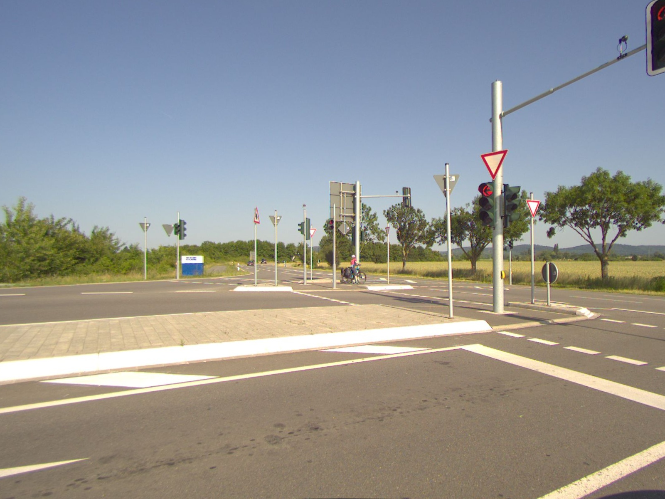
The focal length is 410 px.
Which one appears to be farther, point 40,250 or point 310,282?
point 40,250

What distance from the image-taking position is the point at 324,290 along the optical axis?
56.2ft

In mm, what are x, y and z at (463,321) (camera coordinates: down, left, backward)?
(1405, -2671, -8228)

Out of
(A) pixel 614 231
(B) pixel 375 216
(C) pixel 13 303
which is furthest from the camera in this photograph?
(B) pixel 375 216

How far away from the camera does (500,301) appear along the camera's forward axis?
13.1 m

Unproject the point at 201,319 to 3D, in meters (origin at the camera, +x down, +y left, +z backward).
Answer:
(1.28, 2.45, -7.80)

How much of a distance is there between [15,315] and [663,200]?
40450 mm

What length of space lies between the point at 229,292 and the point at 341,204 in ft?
40.3

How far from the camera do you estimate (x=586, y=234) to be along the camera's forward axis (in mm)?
33792

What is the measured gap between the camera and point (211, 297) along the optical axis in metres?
13.1

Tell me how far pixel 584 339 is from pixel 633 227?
1338 inches

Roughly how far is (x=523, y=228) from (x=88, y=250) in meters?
44.1

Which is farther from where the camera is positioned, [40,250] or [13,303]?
[40,250]

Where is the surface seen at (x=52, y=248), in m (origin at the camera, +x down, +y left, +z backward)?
(-0.03, 21.14, -31.72)

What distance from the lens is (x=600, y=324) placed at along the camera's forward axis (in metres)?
8.62

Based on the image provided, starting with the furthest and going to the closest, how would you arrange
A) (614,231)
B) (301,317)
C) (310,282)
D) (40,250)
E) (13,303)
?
(614,231) → (40,250) → (310,282) → (13,303) → (301,317)

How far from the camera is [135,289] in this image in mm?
14471

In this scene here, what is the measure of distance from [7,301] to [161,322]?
20.4 ft

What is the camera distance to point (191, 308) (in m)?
10.5

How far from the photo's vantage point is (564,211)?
37081 millimetres

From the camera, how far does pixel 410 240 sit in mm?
57614

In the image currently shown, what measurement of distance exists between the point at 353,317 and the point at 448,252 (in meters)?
2.52

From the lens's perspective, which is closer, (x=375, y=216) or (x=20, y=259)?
(x=20, y=259)
